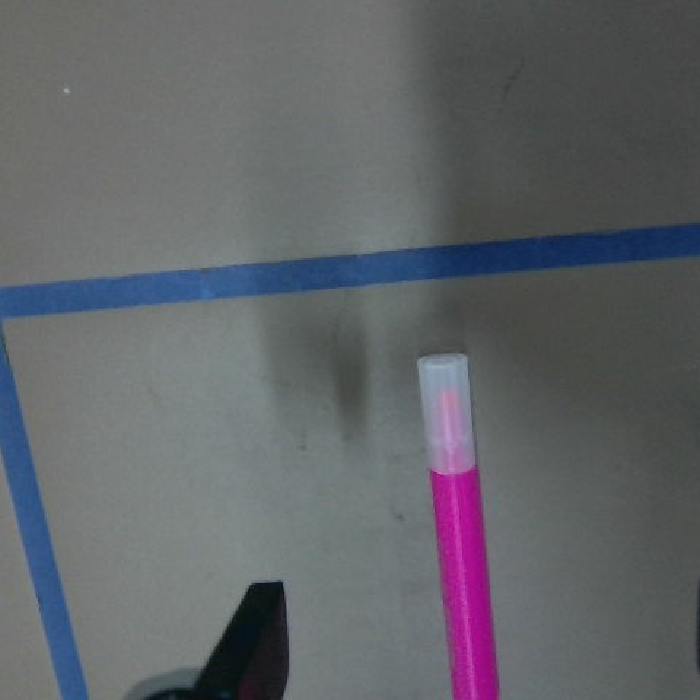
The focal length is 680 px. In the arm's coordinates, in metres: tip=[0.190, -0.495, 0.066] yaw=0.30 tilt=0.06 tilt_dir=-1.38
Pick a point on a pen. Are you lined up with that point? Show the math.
Pen: at (460, 584)
Spot straight below the gripper: (476, 500)
Error right in the image ≈ -0.006 m
Error up in the image ≈ -0.029 m
Image right, in the arm's axes = (cos(yaw), sin(yaw)) = (cos(0.30), sin(0.30)) = (0.955, 0.296)
Image up, in the arm's axes = (-sin(yaw), cos(yaw)) = (-0.296, 0.955)
Move = error right × image right + error up × image up = -0.006 × (0.955, 0.296) + (-0.029) × (-0.296, 0.955) = (0.003, -0.029) m
New position = tip + move = (0.190, -0.495) + (0.003, -0.029) = (0.193, -0.524) m
Distance to move = √(0.003² + (-0.029)²) = 0.029 m
Lined up (within 0.02 m)? 0.029 ≥ 0.02, so no
